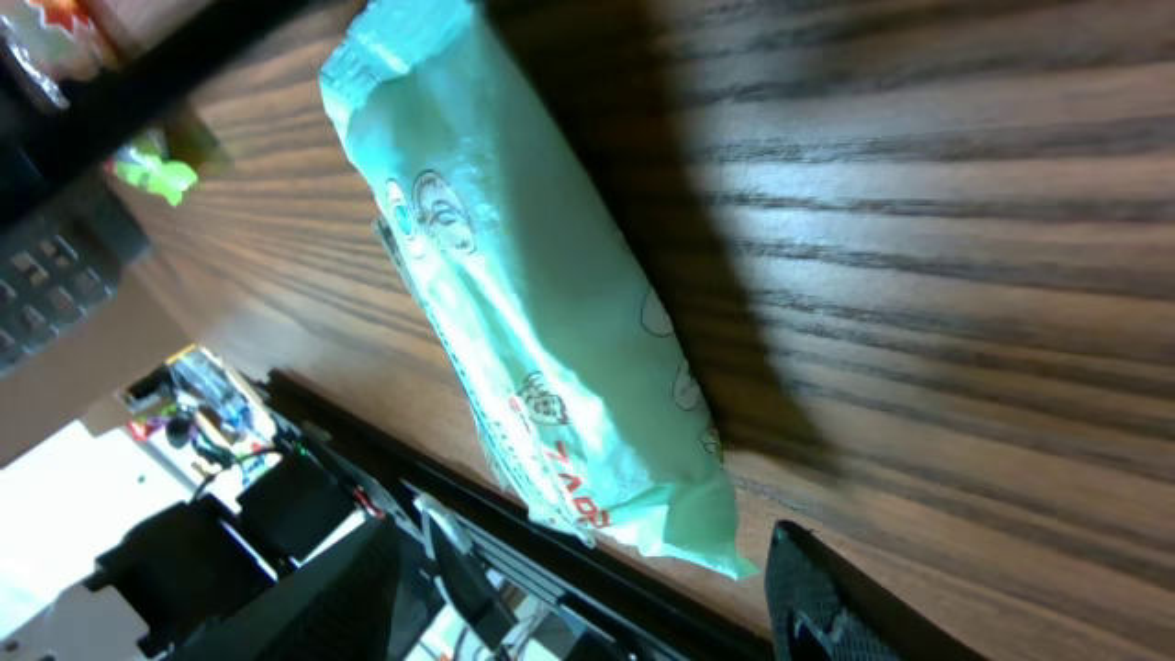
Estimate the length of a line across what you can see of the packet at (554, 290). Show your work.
True span ≈ 3.9 cm
Edge pixels: (444, 344), (632, 253)
Span in pixels = √((632 - 444)² + (344 - 253)²) = 209 px
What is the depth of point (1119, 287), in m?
0.066
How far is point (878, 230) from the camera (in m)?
0.080
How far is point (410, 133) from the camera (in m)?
0.092
